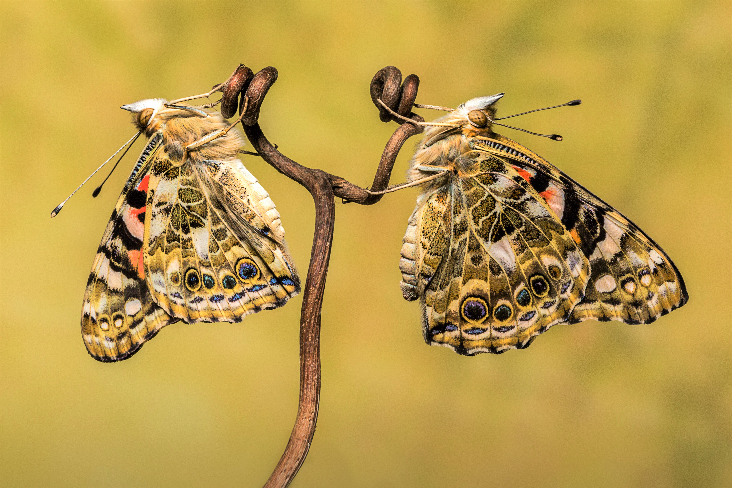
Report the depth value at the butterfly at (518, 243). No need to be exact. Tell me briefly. About 6 cm.
